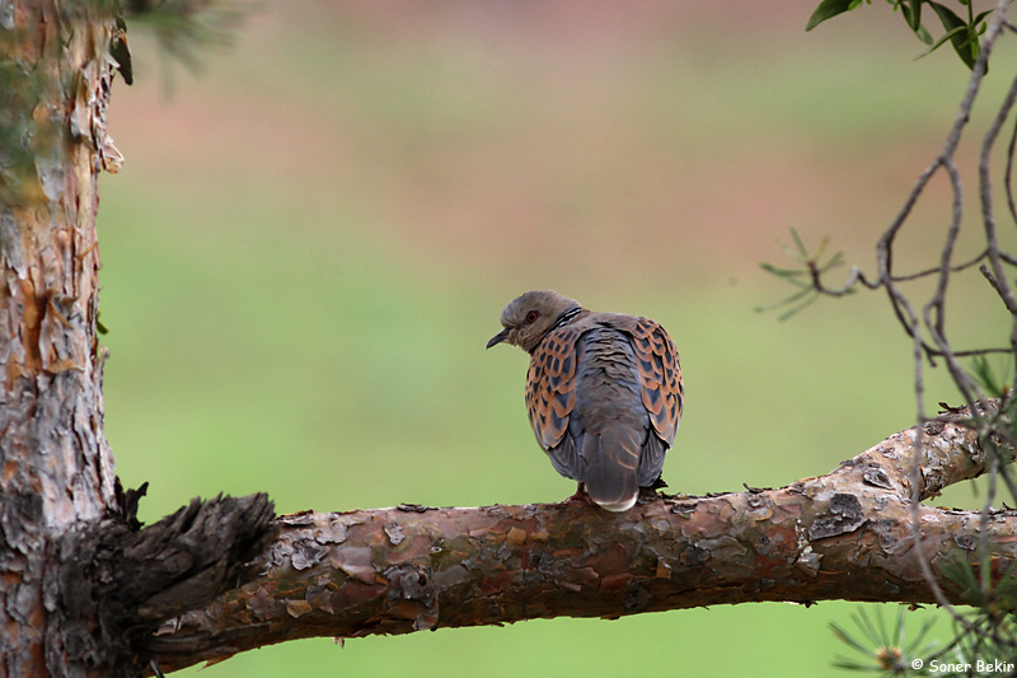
[INFO] the bird at pixel (596,392) measured width (cm): 12
[INFO] the bird at pixel (596,392) distance from viewpoint (cm): 104
